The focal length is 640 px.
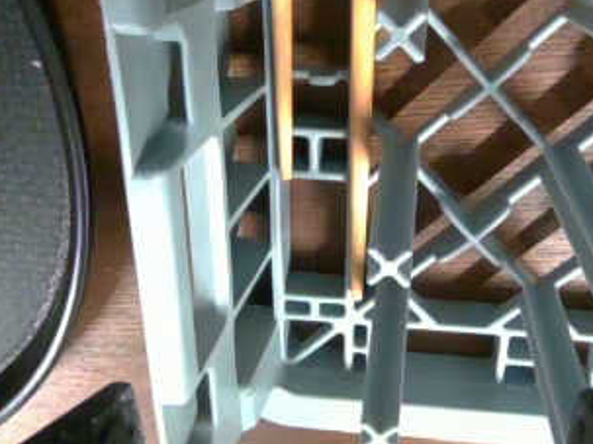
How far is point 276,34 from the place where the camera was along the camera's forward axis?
0.20 meters

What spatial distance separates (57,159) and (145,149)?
13.3cm

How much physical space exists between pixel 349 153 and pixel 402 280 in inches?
2.99

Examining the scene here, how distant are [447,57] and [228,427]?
5.63 inches

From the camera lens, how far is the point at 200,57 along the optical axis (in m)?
0.16

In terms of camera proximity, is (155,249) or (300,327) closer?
(155,249)

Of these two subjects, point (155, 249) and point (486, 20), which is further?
point (486, 20)

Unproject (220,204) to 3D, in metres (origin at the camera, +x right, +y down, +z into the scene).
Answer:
(-0.021, -0.005, 0.180)

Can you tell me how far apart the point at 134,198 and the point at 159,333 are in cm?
3.8

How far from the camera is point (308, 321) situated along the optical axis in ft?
0.85

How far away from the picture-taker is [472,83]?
215mm

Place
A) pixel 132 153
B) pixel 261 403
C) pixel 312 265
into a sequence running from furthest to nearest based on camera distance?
pixel 312 265, pixel 261 403, pixel 132 153

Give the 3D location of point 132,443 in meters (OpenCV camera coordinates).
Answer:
(-0.024, 0.033, 0.098)

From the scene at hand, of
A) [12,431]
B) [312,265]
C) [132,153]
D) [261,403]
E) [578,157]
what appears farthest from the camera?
[12,431]

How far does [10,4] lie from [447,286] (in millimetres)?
196

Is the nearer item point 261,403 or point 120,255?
point 261,403

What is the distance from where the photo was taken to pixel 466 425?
9.73 inches

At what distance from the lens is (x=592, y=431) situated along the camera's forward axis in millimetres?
83

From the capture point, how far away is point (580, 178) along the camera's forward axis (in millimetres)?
183

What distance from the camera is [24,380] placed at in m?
0.30

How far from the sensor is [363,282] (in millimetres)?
245

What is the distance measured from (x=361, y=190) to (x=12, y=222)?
153mm

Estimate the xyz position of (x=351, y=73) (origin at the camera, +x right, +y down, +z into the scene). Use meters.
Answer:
(0.018, -0.048, 0.203)
